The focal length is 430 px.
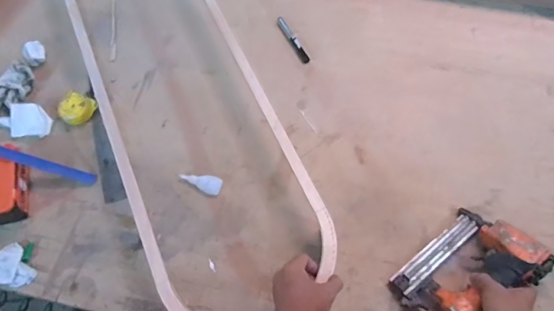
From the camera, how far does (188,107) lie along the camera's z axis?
946mm

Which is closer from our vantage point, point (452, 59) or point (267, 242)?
point (267, 242)

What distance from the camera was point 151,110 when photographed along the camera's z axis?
0.95m

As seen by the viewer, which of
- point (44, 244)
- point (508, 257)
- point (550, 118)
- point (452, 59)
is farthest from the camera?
point (452, 59)

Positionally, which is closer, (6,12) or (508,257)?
(508,257)

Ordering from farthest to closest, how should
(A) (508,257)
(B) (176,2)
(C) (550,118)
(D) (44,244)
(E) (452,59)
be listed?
(B) (176,2)
(E) (452,59)
(C) (550,118)
(D) (44,244)
(A) (508,257)

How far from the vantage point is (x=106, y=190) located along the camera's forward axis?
850mm

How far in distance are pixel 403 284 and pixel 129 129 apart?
2.068 feet

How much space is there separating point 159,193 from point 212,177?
10.6 centimetres

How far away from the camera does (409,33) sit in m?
1.04

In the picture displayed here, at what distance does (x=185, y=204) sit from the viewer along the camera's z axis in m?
0.83

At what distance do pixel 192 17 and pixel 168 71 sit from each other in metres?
0.15

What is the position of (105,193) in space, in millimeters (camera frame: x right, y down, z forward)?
(-332, 75, 847)

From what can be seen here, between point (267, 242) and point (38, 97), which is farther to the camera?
point (38, 97)

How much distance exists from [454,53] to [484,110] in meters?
0.16

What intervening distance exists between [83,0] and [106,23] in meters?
0.10

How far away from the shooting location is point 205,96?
95.2 centimetres

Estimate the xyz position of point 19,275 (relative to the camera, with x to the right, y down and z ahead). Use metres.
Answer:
(-0.451, 0.212, 0.767)

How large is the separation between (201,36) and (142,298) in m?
0.60

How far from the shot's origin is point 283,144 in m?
0.78

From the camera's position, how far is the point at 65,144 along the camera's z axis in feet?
3.00

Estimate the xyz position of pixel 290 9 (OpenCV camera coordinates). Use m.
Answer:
(0.035, -0.353, 1.058)

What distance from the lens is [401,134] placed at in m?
0.90
